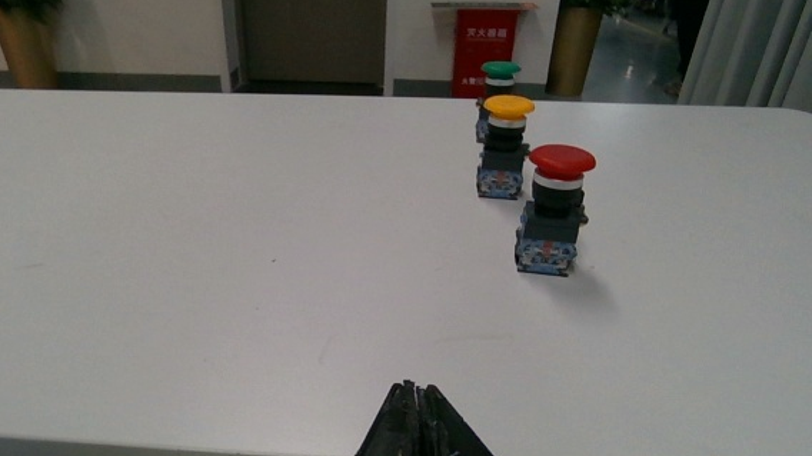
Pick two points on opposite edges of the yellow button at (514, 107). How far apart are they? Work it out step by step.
Actual span ≈ 3.6 cm
Edges: (485, 107), (533, 107)
Apparent span = 533 - 485 = 48 px
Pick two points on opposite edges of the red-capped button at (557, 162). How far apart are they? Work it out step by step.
Actual span ≈ 3.5 cm
Edges: (533, 162), (595, 162)
Apparent span = 595 - 533 = 62 px
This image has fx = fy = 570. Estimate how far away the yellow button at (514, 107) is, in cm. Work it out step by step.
Distance = focal length * actual span / apparent span = 570 * 3.6 / 48 = 42.8 cm
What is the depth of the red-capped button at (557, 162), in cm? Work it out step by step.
Distance = focal length * actual span / apparent span = 570 * 3.5 / 62 = 32.2 cm
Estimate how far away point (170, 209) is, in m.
0.457
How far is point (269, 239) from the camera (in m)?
0.414
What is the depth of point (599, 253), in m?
0.392
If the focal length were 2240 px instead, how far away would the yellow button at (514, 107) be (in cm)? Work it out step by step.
Distance = focal length * actual span / apparent span = 2240 * 3.6 / 48 = 168.0 cm
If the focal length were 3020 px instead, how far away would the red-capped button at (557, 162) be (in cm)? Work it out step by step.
Distance = focal length * actual span / apparent span = 3020 * 3.5 / 62 = 170.5 cm
